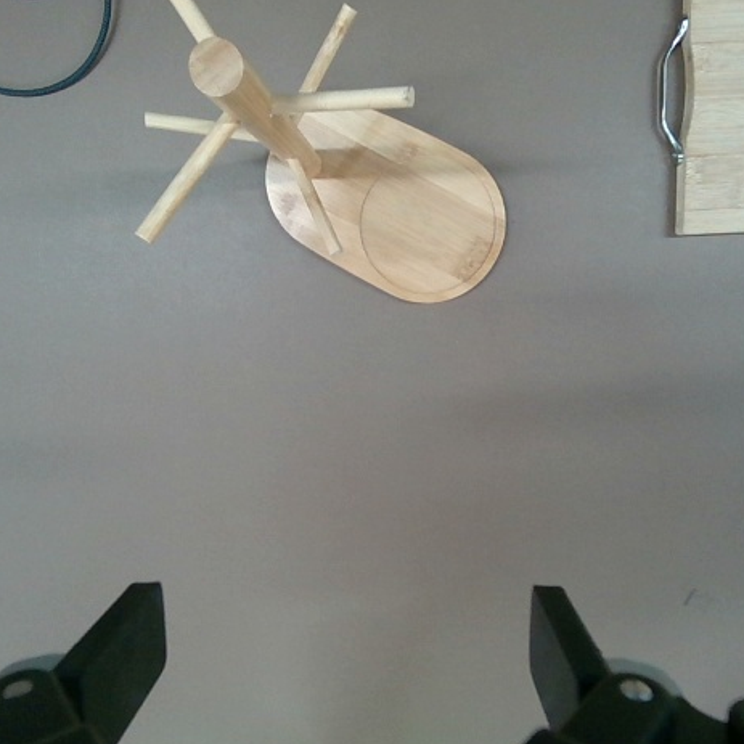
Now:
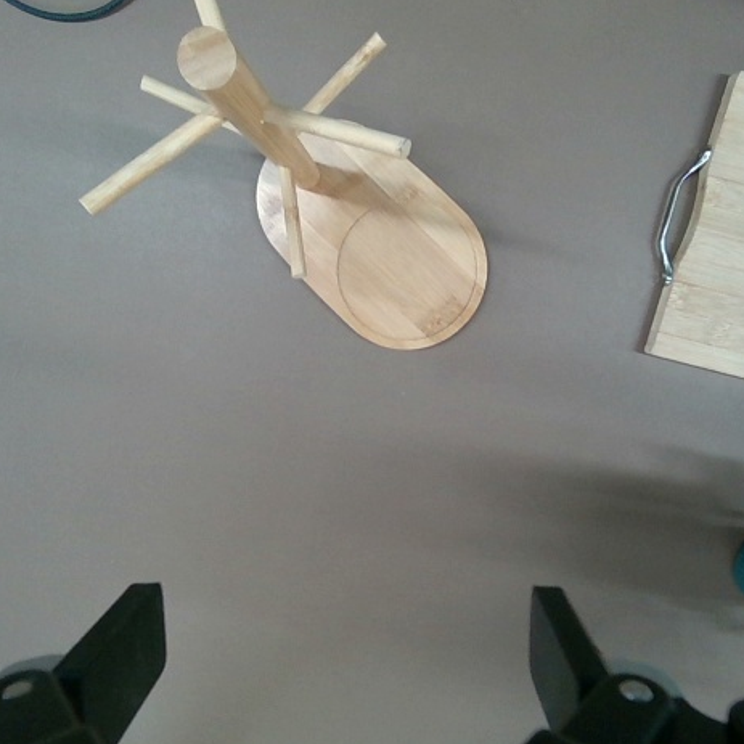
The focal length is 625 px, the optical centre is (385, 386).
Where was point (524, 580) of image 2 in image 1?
[621, 486]
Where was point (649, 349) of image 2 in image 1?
[680, 230]
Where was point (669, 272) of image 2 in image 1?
[678, 150]
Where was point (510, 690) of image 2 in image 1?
[636, 593]
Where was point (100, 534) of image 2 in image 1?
[216, 553]
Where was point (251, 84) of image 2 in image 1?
[256, 80]
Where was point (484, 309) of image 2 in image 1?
[510, 239]
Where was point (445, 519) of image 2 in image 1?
[530, 449]
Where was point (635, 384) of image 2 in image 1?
[676, 269]
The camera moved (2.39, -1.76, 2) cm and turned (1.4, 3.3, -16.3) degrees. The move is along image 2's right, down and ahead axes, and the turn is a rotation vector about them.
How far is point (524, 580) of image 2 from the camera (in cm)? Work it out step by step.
In image 1: (621, 486)
Lens distortion: small
With the camera's turn undone = (621, 486) rotated by (-1.4, -3.3, 16.3) degrees = (543, 556)
Parallax in y = 556 - 580 = -24 px
Pixels from centre = 556 - 386 = 170 px
Depth = (focal length × move down - pixels from centre × move ahead) / parallax = (625 × (-1.76) - 170 × 2) / (-24) = (-1100 - 340) / (-24) = -1440 / (-24) = 60.0 cm
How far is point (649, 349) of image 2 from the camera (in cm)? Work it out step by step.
In image 1: (680, 230)
Lens distortion: small
With the camera's turn undone = (680, 230) rotated by (-1.4, -3.3, 16.3) degrees = (665, 331)
Parallax in y = 331 - 349 = -18 px
Pixels from centre = 331 - 386 = -55 px
Depth = (focal length × move down - pixels from centre × move ahead) / parallax = (625 × (-1.76) - (-55) × 2) / (-18) = (-1100 - (-110)) / (-18) = -990 / (-18) = 55.0 cm
